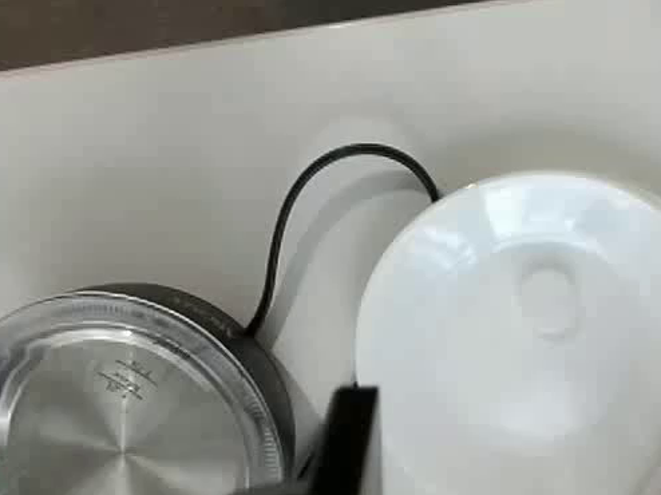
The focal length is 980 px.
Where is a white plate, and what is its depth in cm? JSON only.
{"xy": [549, 297], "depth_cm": 45.2}
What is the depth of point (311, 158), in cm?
45.5
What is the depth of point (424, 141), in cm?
44.7
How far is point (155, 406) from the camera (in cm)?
42.0
